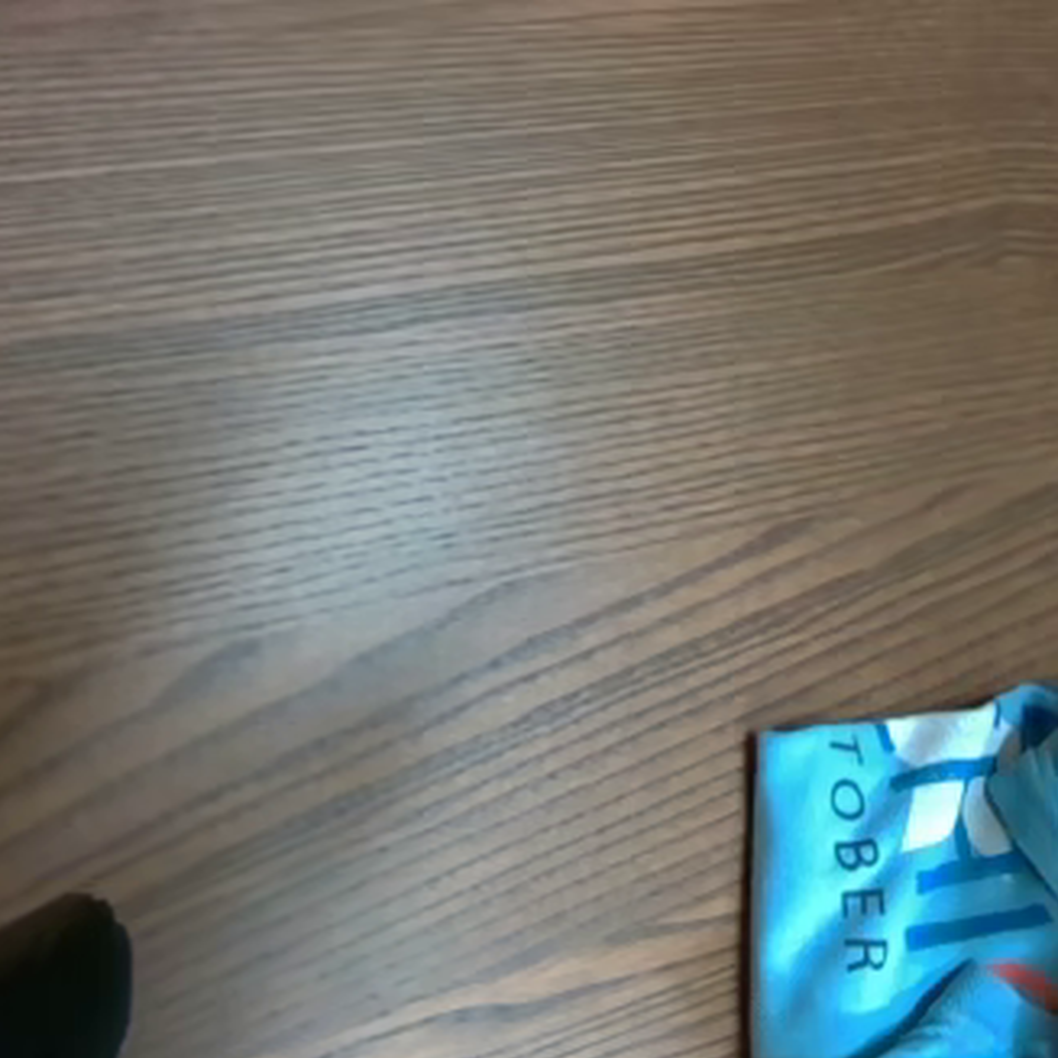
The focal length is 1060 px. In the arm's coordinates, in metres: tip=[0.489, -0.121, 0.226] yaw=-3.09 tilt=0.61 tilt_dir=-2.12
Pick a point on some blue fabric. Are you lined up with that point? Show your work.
Blue fabric: at (988, 836)
Where the gripper would land if lowered straight down: (338, 724)
Offset right in the picture ≈ 0.216 m
Offset up in the picture ≈ -0.041 m
Picture right, in the arm's axes = (cos(yaw), sin(yaw)) = (cos(-3.09), sin(-3.09)) = (-0.999, -0.052)
Picture up, in the arm's axes = (-sin(yaw), cos(yaw)) = (0.052, -0.999)
Move = offset right * picture right + offset up * picture up = 0.216 * (-0.999, -0.052) + (-0.041) * (0.052, -0.999) = (-0.218, 0.030) m
Goal = tip + move = (0.489, -0.121) + (-0.218, 0.030) = (0.271, -0.091) m
Distance to move = sqrt((-0.218)^2 + 0.030^2) = 0.220 m
Lined up (within 0.02 m)? 0.220 >= 0.02, so no
